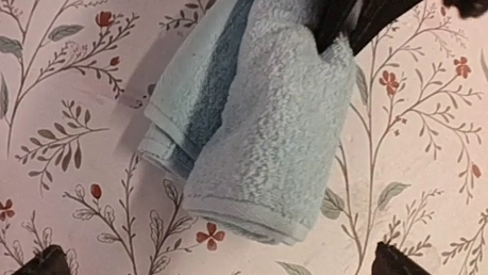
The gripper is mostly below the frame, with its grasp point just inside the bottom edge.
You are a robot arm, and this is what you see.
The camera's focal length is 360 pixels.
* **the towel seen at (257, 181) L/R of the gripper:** Right.
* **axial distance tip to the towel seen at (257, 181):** 4 cm.
